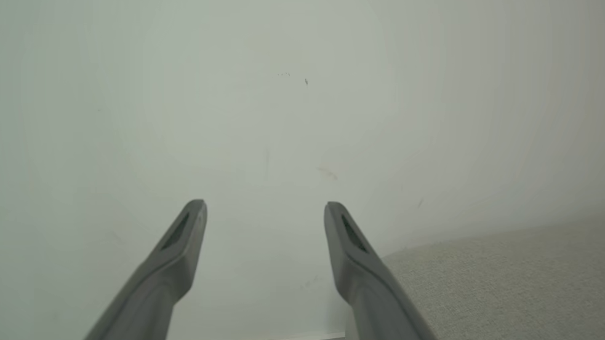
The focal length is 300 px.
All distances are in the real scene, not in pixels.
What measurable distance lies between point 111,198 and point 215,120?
0.26 meters

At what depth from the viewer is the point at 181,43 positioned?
1.561 feet

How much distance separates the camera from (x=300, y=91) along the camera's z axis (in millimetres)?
511

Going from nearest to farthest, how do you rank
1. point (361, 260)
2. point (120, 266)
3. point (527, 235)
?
1. point (361, 260)
2. point (527, 235)
3. point (120, 266)

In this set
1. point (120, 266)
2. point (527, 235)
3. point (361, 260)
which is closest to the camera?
point (361, 260)

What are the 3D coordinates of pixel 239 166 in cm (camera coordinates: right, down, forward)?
(-11.7, -0.7, 53.3)

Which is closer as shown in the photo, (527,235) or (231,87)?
(527,235)

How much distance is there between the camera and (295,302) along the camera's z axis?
61.8cm

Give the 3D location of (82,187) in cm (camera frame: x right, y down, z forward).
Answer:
(-41.7, 3.2, 51.5)

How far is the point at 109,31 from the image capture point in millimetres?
459

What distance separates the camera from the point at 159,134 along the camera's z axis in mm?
506

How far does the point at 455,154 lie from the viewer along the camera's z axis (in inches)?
22.09

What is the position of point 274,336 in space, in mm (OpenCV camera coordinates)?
(-62, 373, 637)

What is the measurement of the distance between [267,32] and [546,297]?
491mm

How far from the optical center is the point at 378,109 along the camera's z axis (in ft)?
1.74

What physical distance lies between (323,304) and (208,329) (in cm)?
26.2

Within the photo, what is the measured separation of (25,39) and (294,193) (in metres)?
0.53

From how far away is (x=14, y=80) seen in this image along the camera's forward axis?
0.46 meters

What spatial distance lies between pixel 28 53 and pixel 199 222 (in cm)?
59.9

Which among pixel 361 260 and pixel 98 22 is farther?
pixel 98 22

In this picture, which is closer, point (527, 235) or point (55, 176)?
point (527, 235)

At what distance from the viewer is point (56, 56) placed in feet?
1.50

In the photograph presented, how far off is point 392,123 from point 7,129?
2.266ft
